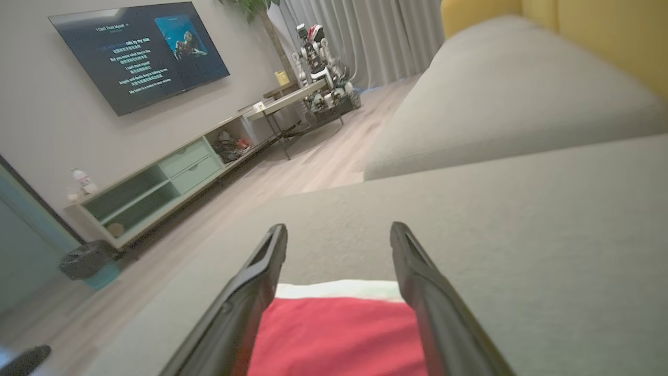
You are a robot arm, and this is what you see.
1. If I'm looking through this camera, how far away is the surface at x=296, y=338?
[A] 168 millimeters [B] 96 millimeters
[A] 168 millimeters
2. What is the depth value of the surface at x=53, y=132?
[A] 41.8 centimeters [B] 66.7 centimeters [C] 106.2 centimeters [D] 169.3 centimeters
[D] 169.3 centimeters
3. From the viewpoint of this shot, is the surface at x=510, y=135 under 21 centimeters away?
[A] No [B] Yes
[A] No
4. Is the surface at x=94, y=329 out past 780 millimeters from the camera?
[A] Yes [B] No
[A] Yes
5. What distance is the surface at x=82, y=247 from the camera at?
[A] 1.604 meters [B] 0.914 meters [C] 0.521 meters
[A] 1.604 meters
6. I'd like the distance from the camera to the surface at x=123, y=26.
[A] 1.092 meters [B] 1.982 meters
[B] 1.982 meters
